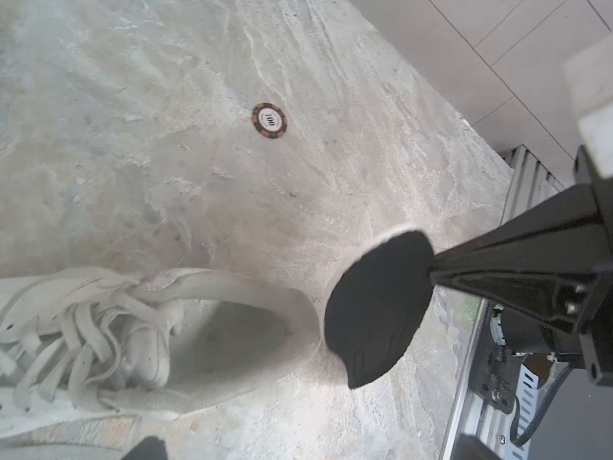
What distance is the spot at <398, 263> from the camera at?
Maybe 194 mm.
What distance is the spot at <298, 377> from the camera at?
Maybe 311 mm.
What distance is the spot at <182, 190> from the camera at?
Maybe 317 mm.
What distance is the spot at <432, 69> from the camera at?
Maybe 564 mm.
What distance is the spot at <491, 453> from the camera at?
Maybe 77 mm.
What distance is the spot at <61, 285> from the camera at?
Maybe 191 mm.
